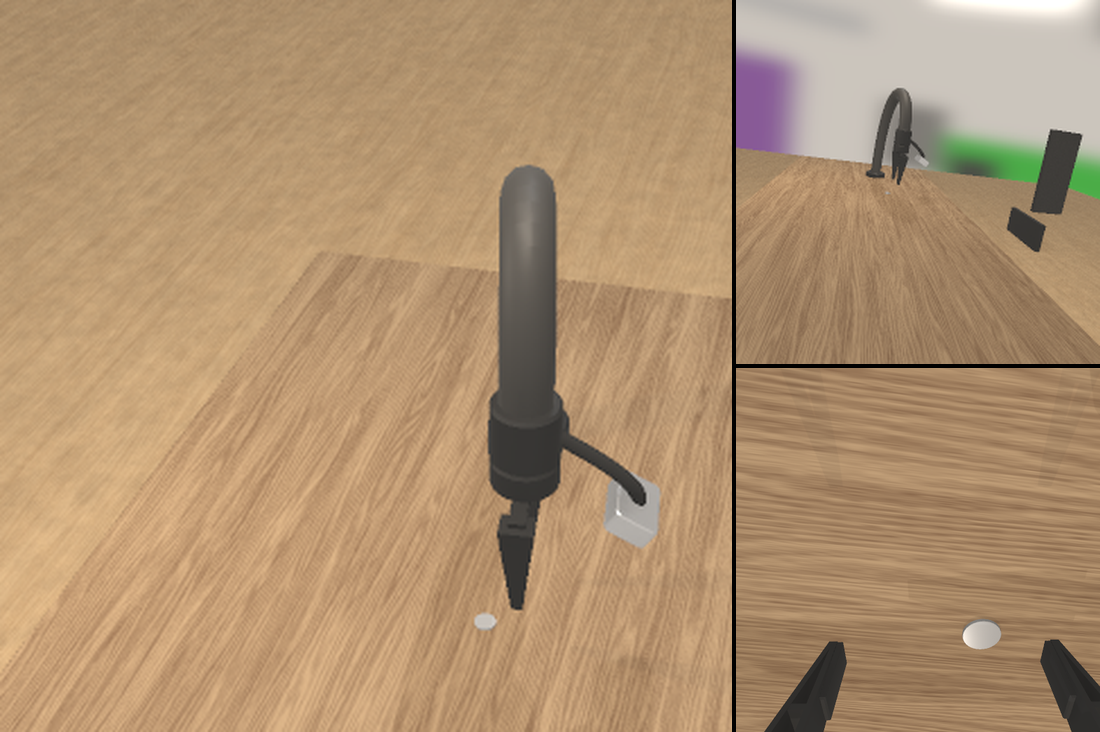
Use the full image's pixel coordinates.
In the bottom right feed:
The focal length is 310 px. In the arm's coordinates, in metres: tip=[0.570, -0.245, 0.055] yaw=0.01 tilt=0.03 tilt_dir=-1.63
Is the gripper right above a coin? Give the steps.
Coin: at (981, 634)
Where the gripper would land: (939, 583)
Error right in the picture ≈ 0.023 m
Error up in the picture ≈ -0.031 m
Picture right, in the arm's axes = (cos(yaw), sin(yaw)) = (cos(0.01), sin(0.01)) = (1.000, 0.010)
Picture up, in the arm's axes = (-sin(yaw), cos(yaw)) = (-0.010, 1.000)
Move = error right × picture right + error up × picture up = 0.023 × (1.000, 0.010) + (-0.031) × (-0.010, 1.000) = (0.023, -0.031) m
Goal = tip + move = (0.570, -0.245) + (0.023, -0.031) = (0.593, -0.276) m
Length of the move = √(0.023² + (-0.031)²) = 0.039 m
Lined up (within 0.02 m)? 0.039 ≥ 0.02, so no
